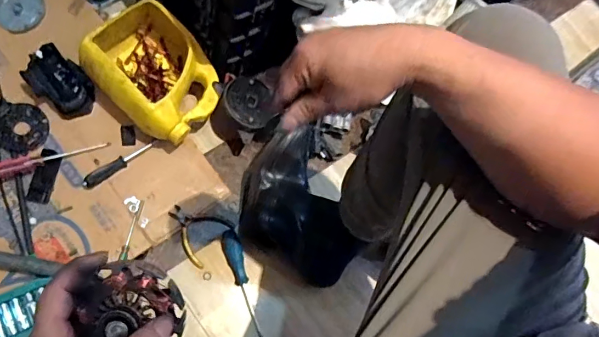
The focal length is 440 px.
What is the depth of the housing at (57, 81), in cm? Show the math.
Opposite edges: (29, 55), (92, 109)
Actual span across the view ≈ 14.8 cm
Span in pixels = √((92 − 29)² + (109 − 55)²) = 83 px
Depth = focal length × actual span / span in pixels = 440 × 14.8 / 83 = 78.5 cm
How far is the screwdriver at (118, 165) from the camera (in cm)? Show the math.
Opposite edges: (82, 186), (153, 141)
Actual span across the view ≈ 14.9 cm
Span in pixels = √((153 − 82)² + (186 − 141)²) = 84 px
Depth = focal length × actual span / span in pixels = 440 × 14.9 / 84 = 78.0 cm
